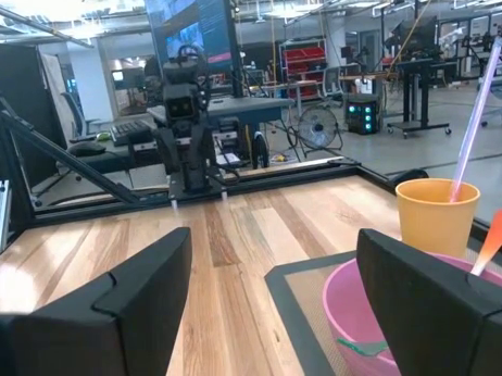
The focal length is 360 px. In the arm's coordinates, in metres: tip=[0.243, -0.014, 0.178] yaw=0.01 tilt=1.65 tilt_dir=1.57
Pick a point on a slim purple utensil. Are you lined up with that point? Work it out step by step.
Slim purple utensil: at (478, 109)
Spot straight below the gripper: below the picture
Error right in the picture ≈ 0.250 m
Error up in the picture ≈ 0.298 m
Picture right, in the arm's axes = (cos(yaw), sin(yaw)) = (cos(0.01), sin(0.01)) = (1.000, 0.010)
Picture up, in the arm's axes = (-sin(yaw), cos(yaw)) = (-0.010, 1.000)
Move = error right × picture right + error up × picture up = 0.250 × (1.000, 0.010) + 0.298 × (-0.010, 1.000) = (0.247, 0.300) m
New position = tip + move = (0.243, -0.014) + (0.247, 0.300) = (0.490, 0.286) m
Distance to move = √(0.247² + 0.300²) = 0.389 m
Lined up (within 0.02 m)? 0.389 ≥ 0.02, so no
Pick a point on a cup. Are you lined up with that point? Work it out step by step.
Cup: at (435, 218)
Spot straight below the gripper: below the picture
Error right in the picture ≈ 0.176 m
Error up in the picture ≈ 0.240 m
Picture right, in the arm's axes = (cos(yaw), sin(yaw)) = (cos(0.01), sin(0.01)) = (1.000, 0.010)
Picture up, in the arm's axes = (-sin(yaw), cos(yaw)) = (-0.010, 1.000)
Move = error right × picture right + error up × picture up = 0.176 × (1.000, 0.010) + 0.240 × (-0.010, 1.000) = (0.174, 0.242) m
New position = tip + move = (0.243, -0.014) + (0.174, 0.242) = (0.417, 0.228) m
Distance to move = √(0.174² + 0.242²) = 0.298 m
Lined up (within 0.02 m)? 0.298 ≥ 0.02, so no
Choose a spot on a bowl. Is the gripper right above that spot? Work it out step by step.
Bowl: at (351, 316)
Spot straight below the gripper: below the picture
Error right in the picture ≈ 0.069 m
Error up in the picture ≈ 0.170 m
Picture right, in the arm's axes = (cos(yaw), sin(yaw)) = (cos(0.01), sin(0.01)) = (1.000, 0.010)
Picture up, in the arm's axes = (-sin(yaw), cos(yaw)) = (-0.010, 1.000)
Move = error right × picture right + error up × picture up = 0.069 × (1.000, 0.010) + 0.170 × (-0.010, 1.000) = (0.067, 0.171) m
New position = tip + move = (0.243, -0.014) + (0.067, 0.171) = (0.310, 0.157) m
Distance to move = √(0.067² + 0.171²) = 0.184 m
Lined up (within 0.02 m)? 0.184 ≥ 0.02, so no
